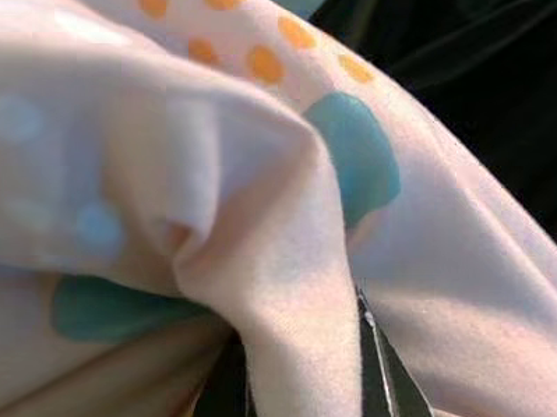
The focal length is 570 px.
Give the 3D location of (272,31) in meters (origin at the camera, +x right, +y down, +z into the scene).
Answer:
(-0.001, -0.028, 0.091)

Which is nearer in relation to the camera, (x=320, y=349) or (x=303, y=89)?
(x=320, y=349)

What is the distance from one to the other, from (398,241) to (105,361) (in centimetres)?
5.2

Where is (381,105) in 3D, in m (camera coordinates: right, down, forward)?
(0.017, -0.017, 0.092)

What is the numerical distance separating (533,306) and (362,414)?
5.3cm

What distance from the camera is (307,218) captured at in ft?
0.232

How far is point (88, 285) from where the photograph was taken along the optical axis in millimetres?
85

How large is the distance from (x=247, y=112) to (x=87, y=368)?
0.049 metres

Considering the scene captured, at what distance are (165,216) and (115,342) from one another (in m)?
0.027

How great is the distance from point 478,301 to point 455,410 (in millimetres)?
20

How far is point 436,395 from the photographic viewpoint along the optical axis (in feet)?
0.306

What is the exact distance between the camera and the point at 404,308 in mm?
97

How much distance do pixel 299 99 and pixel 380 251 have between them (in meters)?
0.028

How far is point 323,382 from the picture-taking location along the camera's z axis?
0.064 m

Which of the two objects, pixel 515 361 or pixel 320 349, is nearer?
pixel 320 349

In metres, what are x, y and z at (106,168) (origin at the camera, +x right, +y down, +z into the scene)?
(-0.021, -0.005, 0.070)

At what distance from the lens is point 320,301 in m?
0.067

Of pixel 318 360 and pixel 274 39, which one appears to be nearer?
pixel 318 360

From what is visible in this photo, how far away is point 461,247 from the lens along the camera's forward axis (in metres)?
0.101

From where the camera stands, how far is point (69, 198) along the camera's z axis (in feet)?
0.235

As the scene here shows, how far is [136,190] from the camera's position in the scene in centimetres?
7.0
